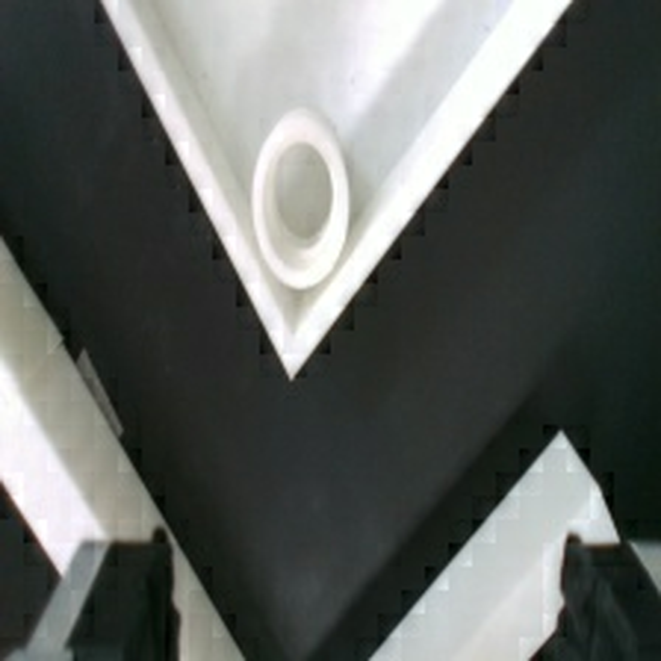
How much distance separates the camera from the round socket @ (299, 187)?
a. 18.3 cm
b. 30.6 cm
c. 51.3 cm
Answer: a.
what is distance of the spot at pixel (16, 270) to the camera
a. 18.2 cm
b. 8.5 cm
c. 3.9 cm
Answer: a.
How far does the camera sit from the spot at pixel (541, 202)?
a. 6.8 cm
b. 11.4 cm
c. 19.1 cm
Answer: c.
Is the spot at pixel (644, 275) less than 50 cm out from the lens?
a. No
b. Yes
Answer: b.
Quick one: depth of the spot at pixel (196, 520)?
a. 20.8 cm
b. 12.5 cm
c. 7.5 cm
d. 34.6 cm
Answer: a.
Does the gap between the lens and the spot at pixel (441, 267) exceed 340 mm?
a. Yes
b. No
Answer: b.
